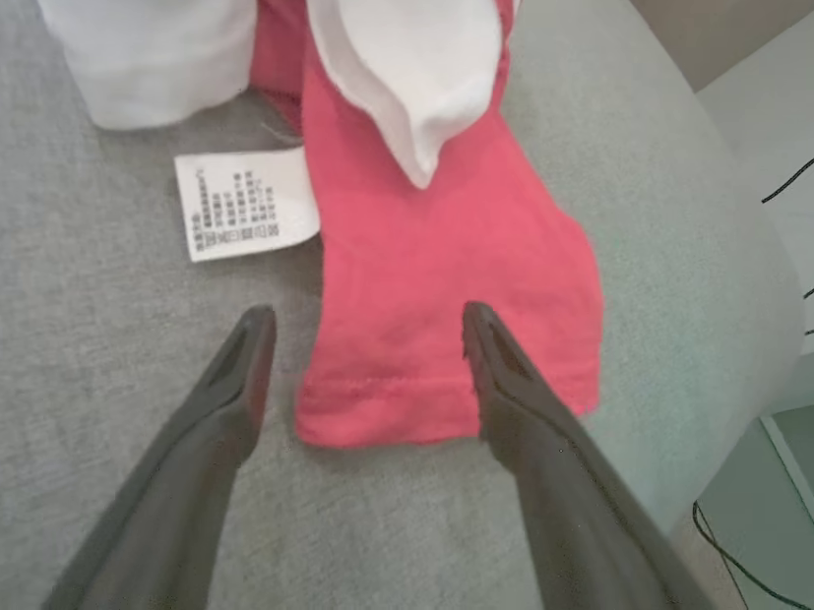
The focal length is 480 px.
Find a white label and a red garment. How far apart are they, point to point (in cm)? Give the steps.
White label: at (246, 195), depth ≈ 13.0 cm
Red garment: at (400, 244), depth ≈ 13.8 cm
Difference across the image ≈ 4.4 cm
Depth difference = 13.8 − 13.0 = 0.8 cm
Distance = √(difference across the image² + depth difference²) = √(4.4² + 0.8²) = 4.5 cm
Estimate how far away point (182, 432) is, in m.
0.07
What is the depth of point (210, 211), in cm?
12.7
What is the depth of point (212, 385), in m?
0.08
